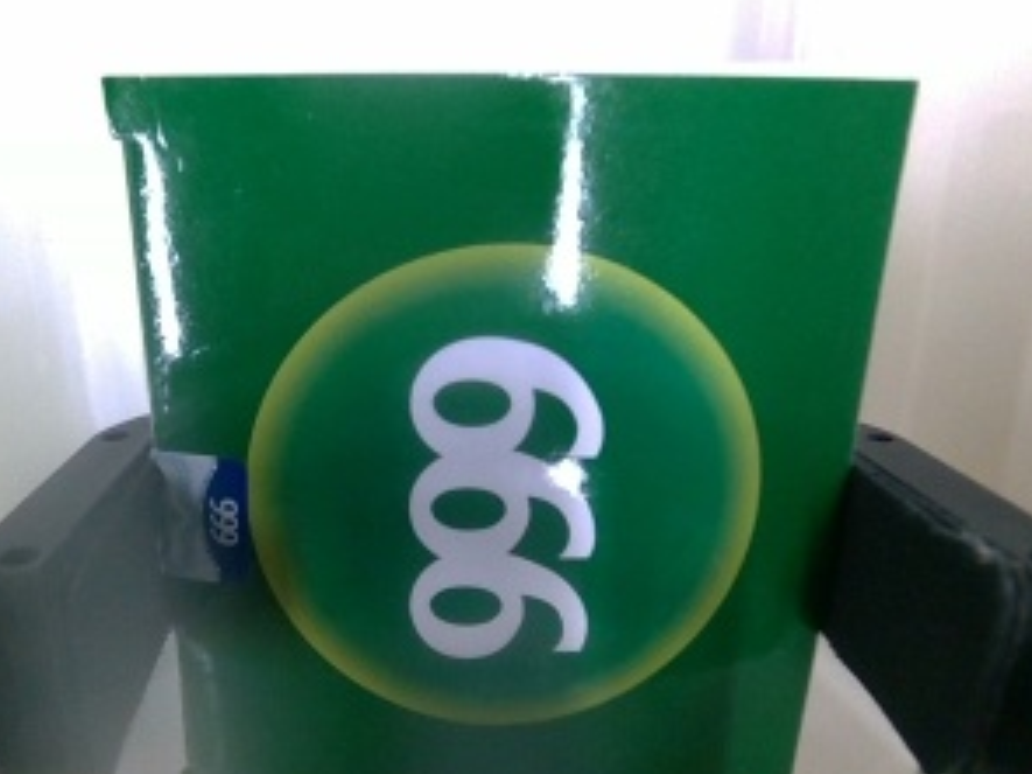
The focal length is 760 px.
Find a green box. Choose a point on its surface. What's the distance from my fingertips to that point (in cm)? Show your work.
Where the fingertips would meet: at (475, 450), depth ≈ 11.2 cm
Green box: at (505, 285), depth ≈ 7.3 cm
Ahead = object depth - fingertip depth = 7.3 - 11.2 = -3.9 cm
Right of the fingertips ≈ 0.0 cm
Down from the fingertips ≈ -1.8 cm
Total distance = √(ahead² + right² + down²) = √((-3.9)² + 0.0² + (-1.8)²) = 4.3 cm
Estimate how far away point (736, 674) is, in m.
0.084
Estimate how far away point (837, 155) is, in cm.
6.9
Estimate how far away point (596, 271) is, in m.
0.072
